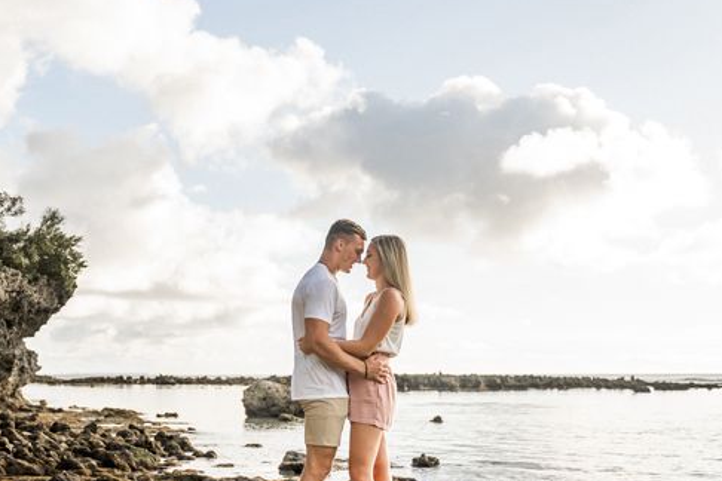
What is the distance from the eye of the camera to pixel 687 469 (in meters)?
21.7

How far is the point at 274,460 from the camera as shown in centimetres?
2290

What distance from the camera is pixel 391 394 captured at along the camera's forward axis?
811cm

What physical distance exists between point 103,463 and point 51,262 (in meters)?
27.3

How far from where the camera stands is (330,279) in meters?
7.79

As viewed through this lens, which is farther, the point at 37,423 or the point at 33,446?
the point at 37,423

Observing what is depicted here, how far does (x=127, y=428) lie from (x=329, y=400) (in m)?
24.4

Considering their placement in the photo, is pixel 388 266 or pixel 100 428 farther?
pixel 100 428

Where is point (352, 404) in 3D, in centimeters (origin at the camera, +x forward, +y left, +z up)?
(797, 8, -150)

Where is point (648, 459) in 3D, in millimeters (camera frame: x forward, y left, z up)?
(24105, -7833, -5987)

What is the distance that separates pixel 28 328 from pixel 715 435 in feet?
98.3

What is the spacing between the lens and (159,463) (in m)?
21.5

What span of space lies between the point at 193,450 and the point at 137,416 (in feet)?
56.2

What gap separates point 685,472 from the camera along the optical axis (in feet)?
69.1

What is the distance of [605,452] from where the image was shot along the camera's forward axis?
2628cm

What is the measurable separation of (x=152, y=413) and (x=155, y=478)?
31.7m

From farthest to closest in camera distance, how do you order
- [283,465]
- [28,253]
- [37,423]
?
[28,253], [37,423], [283,465]

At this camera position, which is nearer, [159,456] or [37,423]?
[159,456]

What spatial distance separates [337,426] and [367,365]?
615mm

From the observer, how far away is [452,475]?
19.8 metres

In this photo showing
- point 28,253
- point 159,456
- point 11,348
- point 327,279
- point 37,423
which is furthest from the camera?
point 28,253

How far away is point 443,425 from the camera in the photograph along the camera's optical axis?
38482mm

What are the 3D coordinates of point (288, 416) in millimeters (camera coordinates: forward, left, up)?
(44554, 3693, -8995)
